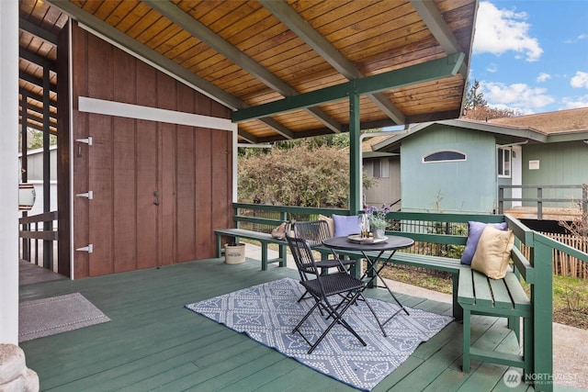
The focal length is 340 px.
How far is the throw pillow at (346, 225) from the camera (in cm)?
406.2
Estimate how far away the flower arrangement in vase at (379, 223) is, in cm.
329.9
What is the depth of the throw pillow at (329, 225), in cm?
416.8
